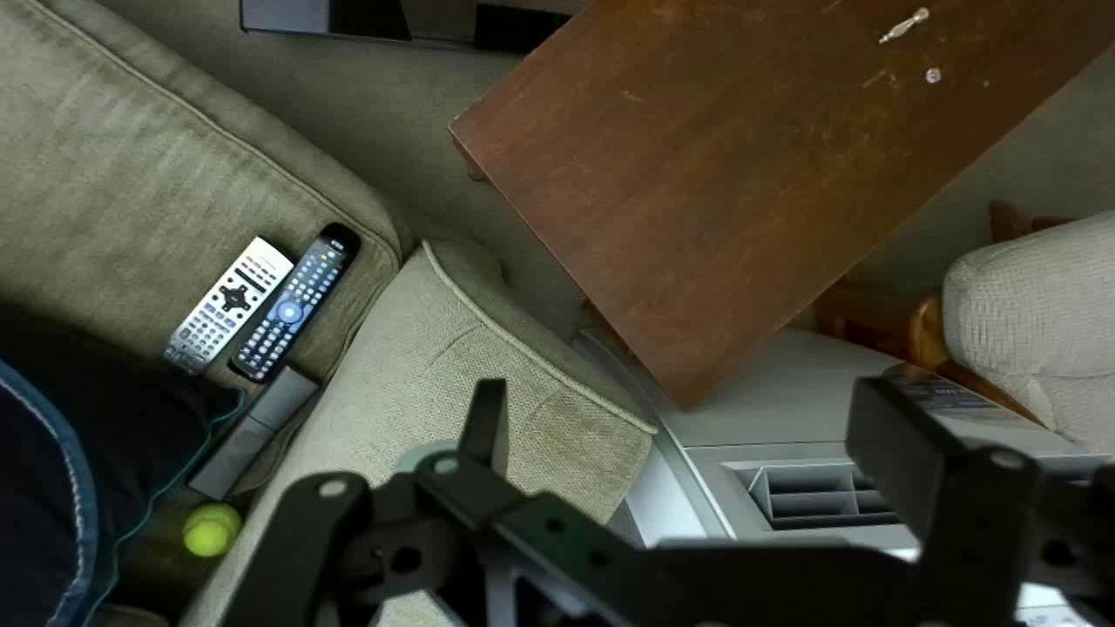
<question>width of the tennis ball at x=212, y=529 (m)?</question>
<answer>roughly 0.059 m</answer>
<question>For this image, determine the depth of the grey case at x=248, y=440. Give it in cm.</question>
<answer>About 77.6 cm from the camera.</answer>
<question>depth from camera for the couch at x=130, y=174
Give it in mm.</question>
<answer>Roughly 711 mm.</answer>
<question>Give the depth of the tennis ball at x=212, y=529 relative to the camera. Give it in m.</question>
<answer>The depth is 0.755 m.</answer>
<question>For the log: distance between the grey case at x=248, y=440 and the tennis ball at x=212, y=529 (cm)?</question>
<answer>10.9 cm</answer>
